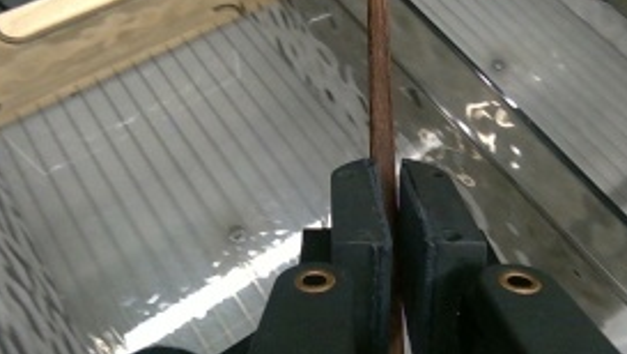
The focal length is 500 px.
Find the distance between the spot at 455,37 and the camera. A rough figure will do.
29 cm
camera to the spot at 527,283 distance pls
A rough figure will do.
7 cm
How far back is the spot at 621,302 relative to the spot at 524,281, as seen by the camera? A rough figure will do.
8 cm
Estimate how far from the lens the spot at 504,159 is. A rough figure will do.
17 cm
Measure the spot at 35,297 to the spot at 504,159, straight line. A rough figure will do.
18 cm
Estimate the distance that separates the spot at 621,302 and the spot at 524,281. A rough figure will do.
10 cm
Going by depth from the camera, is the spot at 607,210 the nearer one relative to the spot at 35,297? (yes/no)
Yes
